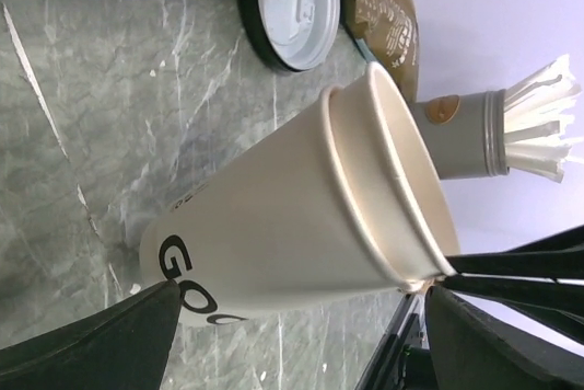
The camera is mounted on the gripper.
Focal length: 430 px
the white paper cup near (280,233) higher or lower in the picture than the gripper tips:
higher
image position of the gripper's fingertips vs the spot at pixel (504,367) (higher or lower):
higher
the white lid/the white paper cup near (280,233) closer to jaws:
the white paper cup
